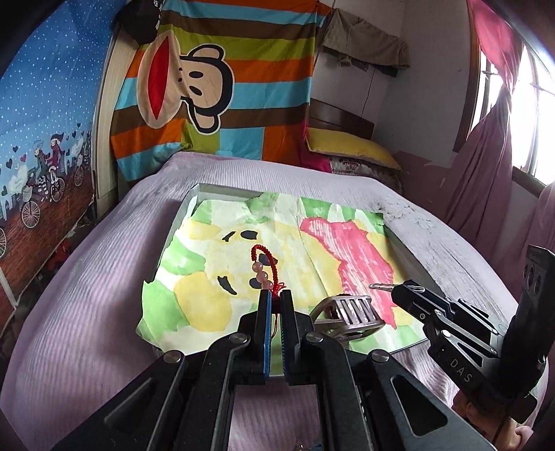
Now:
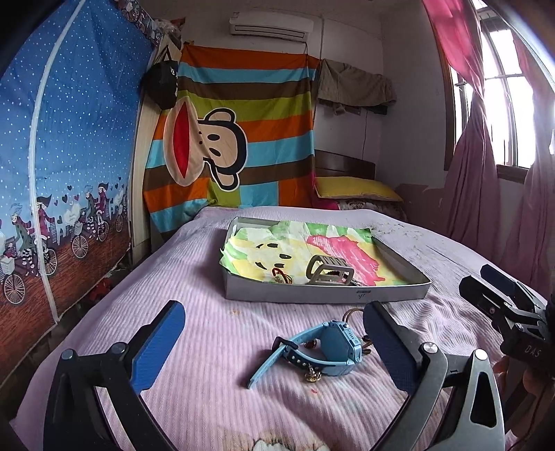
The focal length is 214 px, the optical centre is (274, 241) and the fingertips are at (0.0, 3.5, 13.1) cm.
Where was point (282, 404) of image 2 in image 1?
out of view
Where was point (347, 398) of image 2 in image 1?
out of view
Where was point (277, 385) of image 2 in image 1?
out of view
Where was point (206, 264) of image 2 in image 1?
[128, 300]
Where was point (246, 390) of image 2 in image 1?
out of view
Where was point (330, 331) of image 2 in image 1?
out of view
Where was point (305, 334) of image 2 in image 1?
out of view
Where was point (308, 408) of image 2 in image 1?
out of view
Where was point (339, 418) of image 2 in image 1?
out of view
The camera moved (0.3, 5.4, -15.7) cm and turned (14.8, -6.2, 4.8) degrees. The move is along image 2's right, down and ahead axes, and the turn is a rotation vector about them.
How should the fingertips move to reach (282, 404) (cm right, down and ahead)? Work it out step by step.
Same point in image 1: out of view, so can't triangulate
Depth ≈ 12.6 cm
Right of the camera ≈ 0.6 cm
Down from the camera ≈ 12.2 cm
Offset = (right, down, depth) − fingertips = (0.6, 12.2, 12.6) − (0.0, 3.5, 13.1) = (0.6, 8.7, -0.5) cm
Would the fingertips close on that exact spot? no
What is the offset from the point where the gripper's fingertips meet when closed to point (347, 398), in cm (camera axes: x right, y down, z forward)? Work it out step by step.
Same point in image 1: out of view, so can't triangulate
Depth ≈ 13.0 cm
Right of the camera ≈ 5.9 cm
Down from the camera ≈ 12.6 cm
Offset = (right, down, depth) − fingertips = (5.9, 12.6, 13.0) − (0.0, 3.5, 13.1) = (5.9, 9.1, -0.1) cm
Would the fingertips close on that exact spot? no
